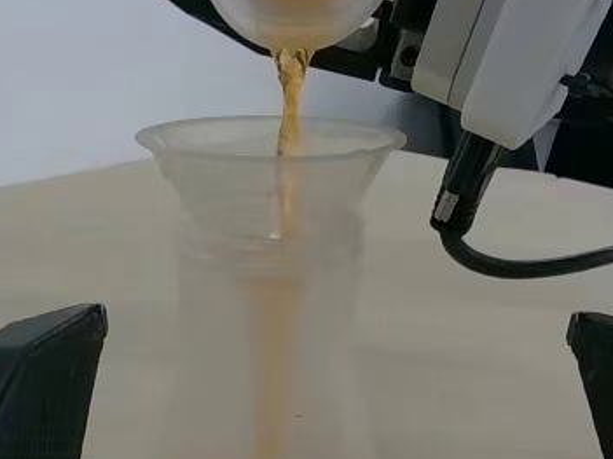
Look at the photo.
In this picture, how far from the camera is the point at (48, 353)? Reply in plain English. Roughly 7.7 centimeters from the viewpoint.
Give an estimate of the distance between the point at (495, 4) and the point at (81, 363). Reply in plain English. About 11.4 centimeters.
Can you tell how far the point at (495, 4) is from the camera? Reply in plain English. About 15.1 centimeters from the camera.
